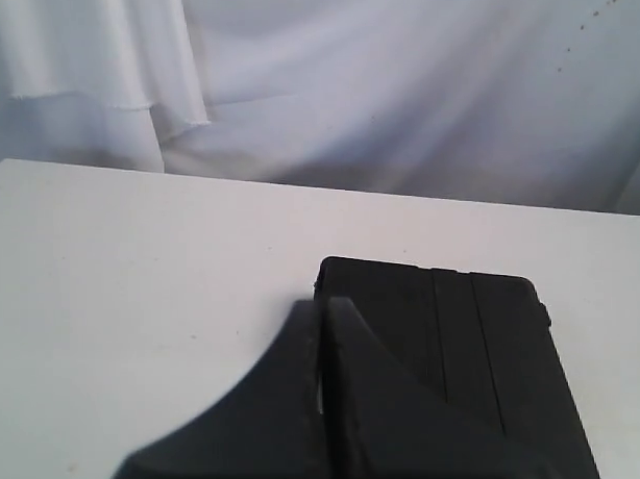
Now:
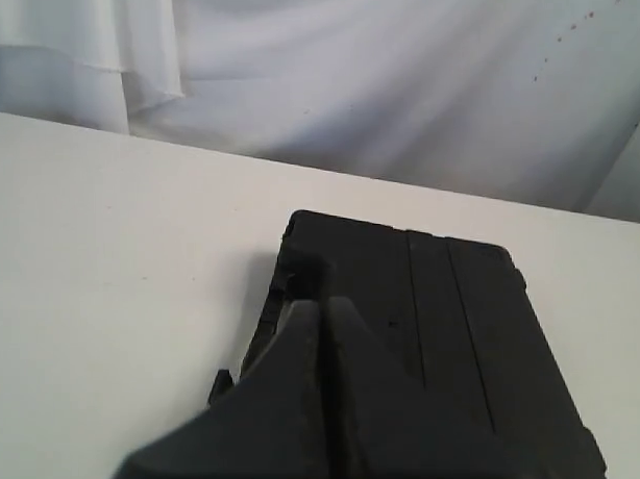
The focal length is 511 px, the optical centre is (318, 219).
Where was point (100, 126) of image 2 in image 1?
[135, 163]
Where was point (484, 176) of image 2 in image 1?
[510, 173]
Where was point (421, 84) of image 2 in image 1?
[441, 91]
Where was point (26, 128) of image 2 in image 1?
[68, 177]
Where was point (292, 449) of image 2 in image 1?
on the gripper
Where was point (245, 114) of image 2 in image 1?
[269, 133]
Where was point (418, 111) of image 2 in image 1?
[439, 117]
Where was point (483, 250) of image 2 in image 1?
[507, 285]
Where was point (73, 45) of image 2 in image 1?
[101, 88]
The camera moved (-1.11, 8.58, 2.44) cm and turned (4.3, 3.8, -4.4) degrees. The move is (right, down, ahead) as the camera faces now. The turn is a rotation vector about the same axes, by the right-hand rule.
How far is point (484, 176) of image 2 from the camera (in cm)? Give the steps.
Same point in image 1: (510, 173)
Lens distortion: small
With the camera's turn undone = (510, 173) rotated by (-4.3, -3.8, 4.4) degrees = (473, 225)
Disparity in y = 225 − 176 = 49 px
Pixels from centre = 225 − 219 = 6 px
Depth = (focal length × move down − pixels from centre × move ahead) / disparity = (511 × 8.58 − 6 × 2.44) / 49 = (4384.38 − 14.64) / 49 = 4369.74 / 49 = 89.2 cm
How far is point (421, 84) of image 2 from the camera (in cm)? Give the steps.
Same point in image 1: (441, 91)
Lens distortion: small
With the camera's turn undone = (441, 91) rotated by (-4.3, -3.8, 4.4) degrees = (412, 141)
Disparity in y = 141 − 84 = 57 px
Pixels from centre = 141 − 219 = -78 px
Depth = (focal length × move down − pixels from centre × move ahead) / disparity = (511 × 8.58 − (-78) × 2.44) / 57 = (4384.38 − (-190.32)) / 57 = 4574.7 / 57 = 80.3 cm
